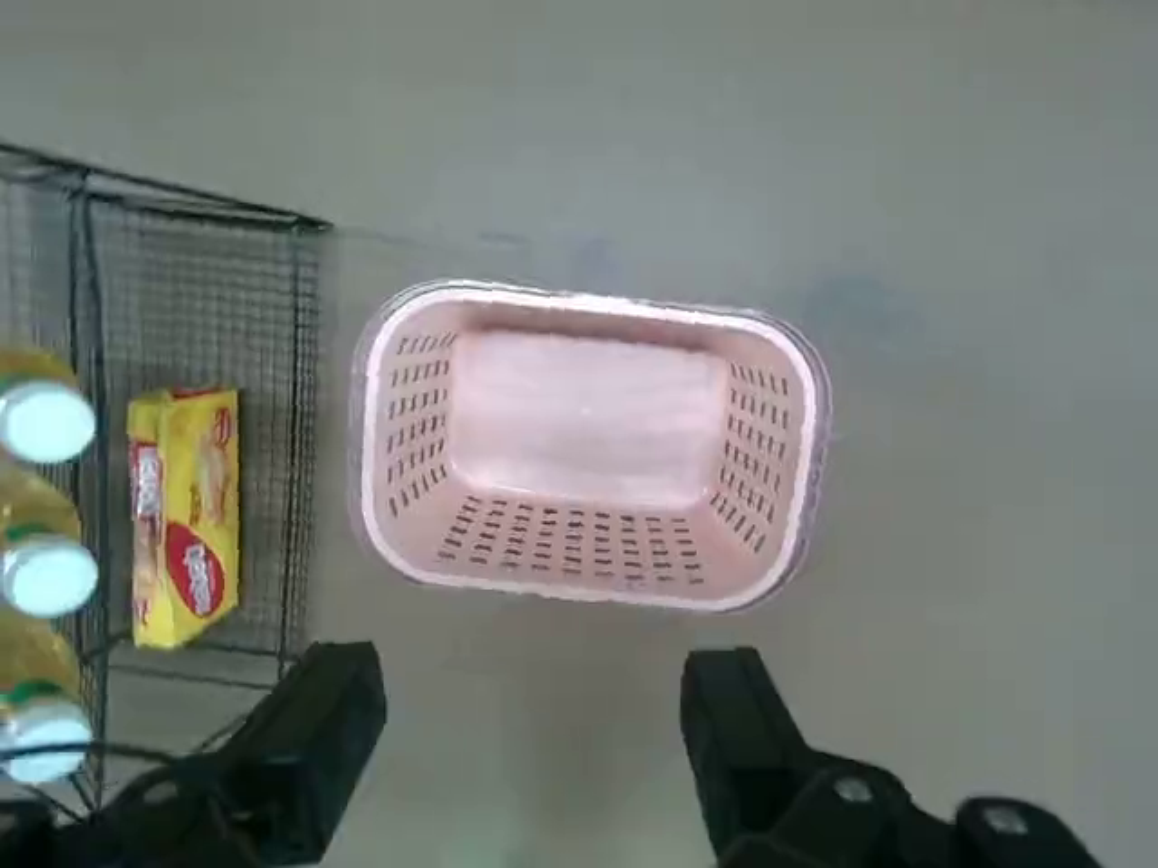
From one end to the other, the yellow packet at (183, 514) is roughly 206 mm.
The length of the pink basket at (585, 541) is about 297 mm.
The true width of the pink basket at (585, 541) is 199 mm.
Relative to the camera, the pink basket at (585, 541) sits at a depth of 548 mm.
